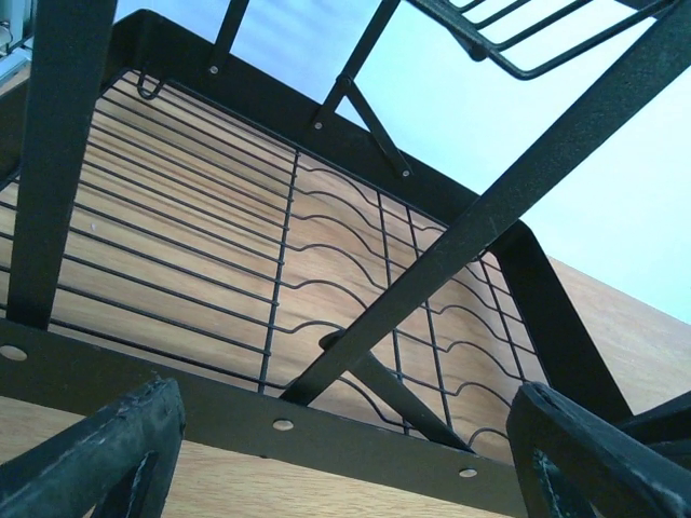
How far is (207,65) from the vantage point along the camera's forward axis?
0.340 meters

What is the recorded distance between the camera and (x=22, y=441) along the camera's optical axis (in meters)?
0.165

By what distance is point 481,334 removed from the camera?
1.281 feet

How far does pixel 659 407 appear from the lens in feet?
0.777

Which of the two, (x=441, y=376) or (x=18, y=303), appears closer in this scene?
(x=18, y=303)

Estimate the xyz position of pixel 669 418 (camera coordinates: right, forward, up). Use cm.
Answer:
(17.8, 22.8, -8.9)

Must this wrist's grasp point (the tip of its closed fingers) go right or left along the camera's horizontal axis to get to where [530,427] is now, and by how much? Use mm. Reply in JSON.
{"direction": "right", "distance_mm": 37}

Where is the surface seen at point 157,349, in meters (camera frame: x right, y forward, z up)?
(-0.095, 0.216, -0.048)

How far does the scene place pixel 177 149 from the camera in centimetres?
33.0

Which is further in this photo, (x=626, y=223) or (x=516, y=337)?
(x=626, y=223)

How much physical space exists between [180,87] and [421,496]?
0.354 metres

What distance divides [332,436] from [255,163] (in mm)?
256

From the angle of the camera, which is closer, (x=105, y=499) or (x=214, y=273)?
(x=105, y=499)

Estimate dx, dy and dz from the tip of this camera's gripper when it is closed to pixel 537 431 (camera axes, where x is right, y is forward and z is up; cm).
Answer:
(3.7, -1.4, 0.0)

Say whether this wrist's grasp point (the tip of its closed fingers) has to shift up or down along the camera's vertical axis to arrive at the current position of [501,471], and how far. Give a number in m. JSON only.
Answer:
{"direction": "down", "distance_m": 0.074}

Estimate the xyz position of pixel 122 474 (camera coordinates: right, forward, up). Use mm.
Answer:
(-38, 73, -38)

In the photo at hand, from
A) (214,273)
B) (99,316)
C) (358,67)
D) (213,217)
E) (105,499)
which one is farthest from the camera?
(358,67)

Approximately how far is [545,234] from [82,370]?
1.946ft

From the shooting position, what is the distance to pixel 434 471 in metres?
0.207

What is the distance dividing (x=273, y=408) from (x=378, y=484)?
8.7 cm

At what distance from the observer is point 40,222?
118mm

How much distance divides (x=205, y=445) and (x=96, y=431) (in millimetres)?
149

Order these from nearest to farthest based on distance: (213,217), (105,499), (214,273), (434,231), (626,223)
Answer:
1. (105,499)
2. (214,273)
3. (213,217)
4. (434,231)
5. (626,223)

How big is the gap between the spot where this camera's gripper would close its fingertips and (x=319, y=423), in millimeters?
94

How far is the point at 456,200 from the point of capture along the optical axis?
1.434 ft

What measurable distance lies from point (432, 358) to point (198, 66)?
30.1 centimetres

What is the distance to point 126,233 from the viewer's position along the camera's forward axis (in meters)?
0.254
